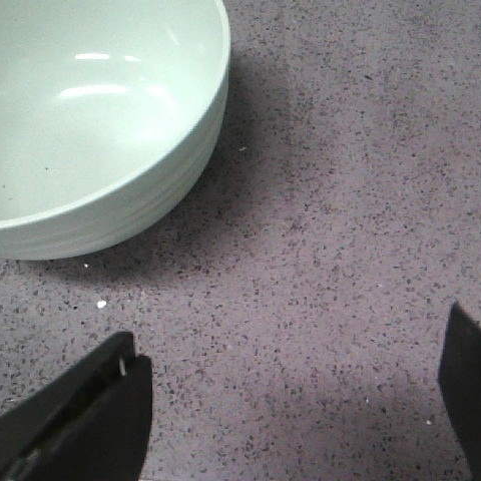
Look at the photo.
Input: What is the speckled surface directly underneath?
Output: The bowl is resting on the speckled surface.
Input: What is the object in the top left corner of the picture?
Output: A pale, whitish bowl
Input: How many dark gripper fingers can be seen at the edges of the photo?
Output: Two dark gripper fingers can be seen.
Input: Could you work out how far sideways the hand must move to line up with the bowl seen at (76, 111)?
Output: 14.0 cm left
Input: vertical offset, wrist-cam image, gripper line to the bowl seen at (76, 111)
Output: 2.8 cm up
